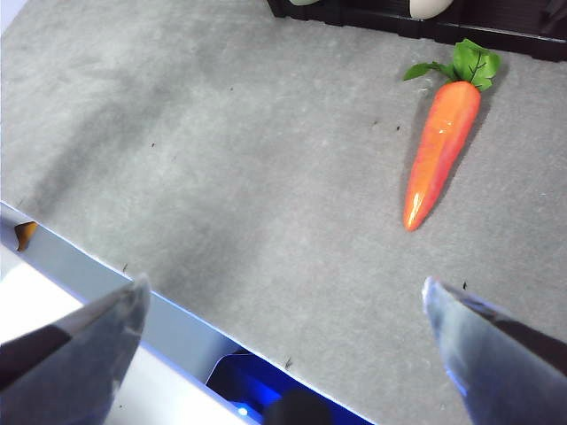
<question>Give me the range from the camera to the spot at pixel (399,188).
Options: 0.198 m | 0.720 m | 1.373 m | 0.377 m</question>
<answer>0.377 m</answer>
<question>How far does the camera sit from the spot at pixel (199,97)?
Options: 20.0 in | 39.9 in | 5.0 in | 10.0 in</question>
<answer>20.0 in</answer>
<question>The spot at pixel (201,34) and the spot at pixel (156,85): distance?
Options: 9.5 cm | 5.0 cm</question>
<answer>9.5 cm</answer>
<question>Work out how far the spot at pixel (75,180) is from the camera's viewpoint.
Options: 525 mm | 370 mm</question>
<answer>525 mm</answer>
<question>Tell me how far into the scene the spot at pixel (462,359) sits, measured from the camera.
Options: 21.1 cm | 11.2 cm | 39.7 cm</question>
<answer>11.2 cm</answer>
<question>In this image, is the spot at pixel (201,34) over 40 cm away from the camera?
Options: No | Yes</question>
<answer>Yes</answer>
